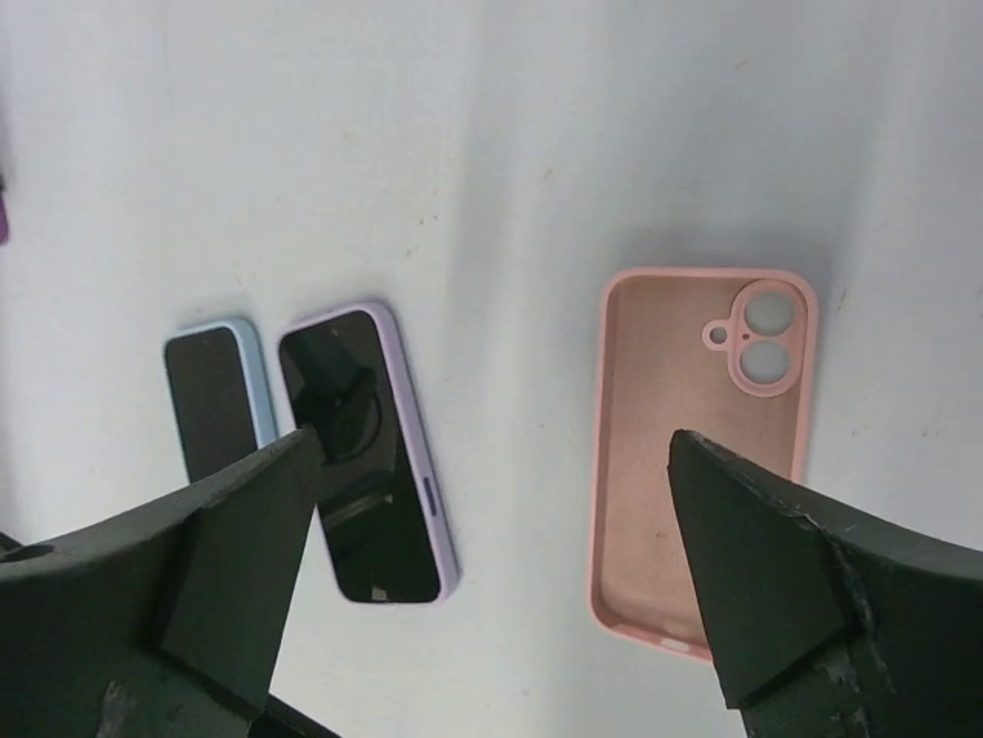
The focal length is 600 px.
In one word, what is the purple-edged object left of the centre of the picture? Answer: Phone
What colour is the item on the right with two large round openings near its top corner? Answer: Light pink
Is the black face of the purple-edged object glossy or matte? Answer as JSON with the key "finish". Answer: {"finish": "glossy"}
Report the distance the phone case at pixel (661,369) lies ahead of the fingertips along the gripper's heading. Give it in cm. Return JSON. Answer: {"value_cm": 6.7}
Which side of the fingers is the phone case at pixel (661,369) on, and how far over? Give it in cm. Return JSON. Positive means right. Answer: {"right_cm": 6.5}
